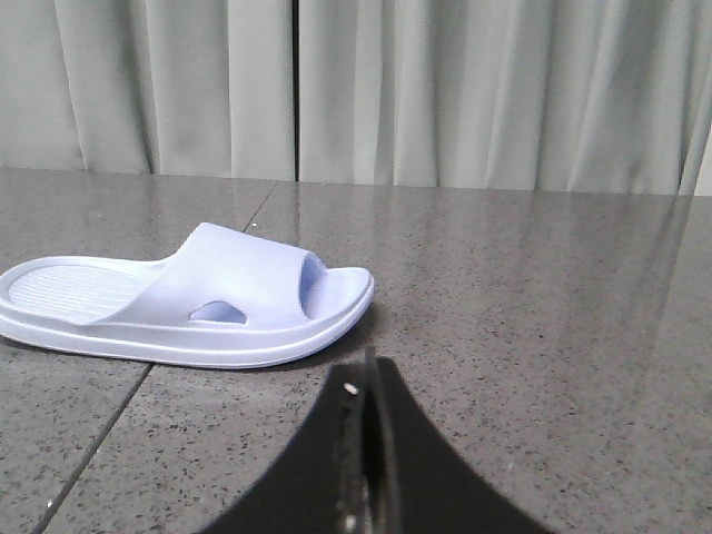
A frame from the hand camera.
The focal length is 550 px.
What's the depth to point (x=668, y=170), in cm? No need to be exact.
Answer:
72 cm.
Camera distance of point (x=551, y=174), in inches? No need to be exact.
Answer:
29 in.
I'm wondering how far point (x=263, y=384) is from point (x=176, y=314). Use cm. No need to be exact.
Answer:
6 cm.
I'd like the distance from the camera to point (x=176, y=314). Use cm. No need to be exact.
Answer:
31 cm.
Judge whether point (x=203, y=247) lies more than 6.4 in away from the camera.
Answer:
Yes.
